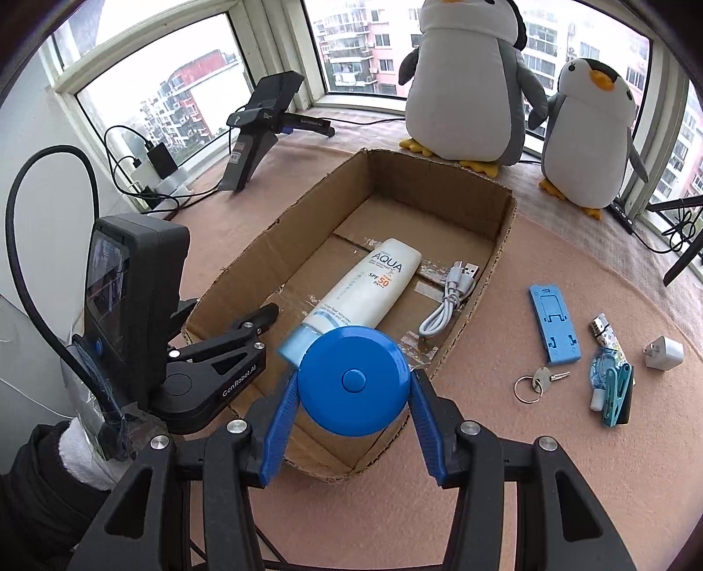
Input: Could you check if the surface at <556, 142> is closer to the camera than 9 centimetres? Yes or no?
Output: No
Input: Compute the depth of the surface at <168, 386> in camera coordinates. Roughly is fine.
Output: The depth is 12 centimetres.
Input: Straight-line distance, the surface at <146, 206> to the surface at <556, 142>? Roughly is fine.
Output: About 63 centimetres apart.
